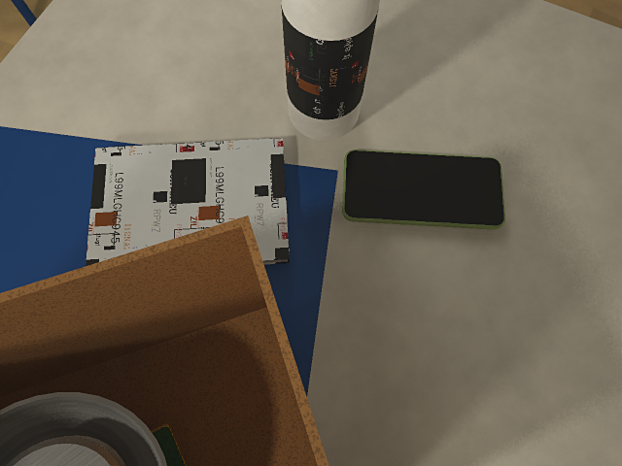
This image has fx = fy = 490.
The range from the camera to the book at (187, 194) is 47.3 cm.
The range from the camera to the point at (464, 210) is 47.7 cm.
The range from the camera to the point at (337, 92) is 43.3 cm.
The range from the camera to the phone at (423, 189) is 48.4 cm.
